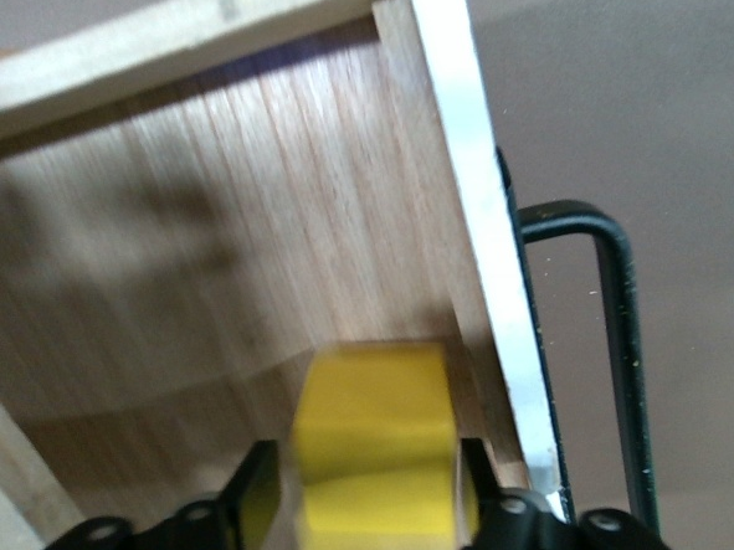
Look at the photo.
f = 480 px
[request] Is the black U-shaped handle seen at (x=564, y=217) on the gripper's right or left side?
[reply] Right.
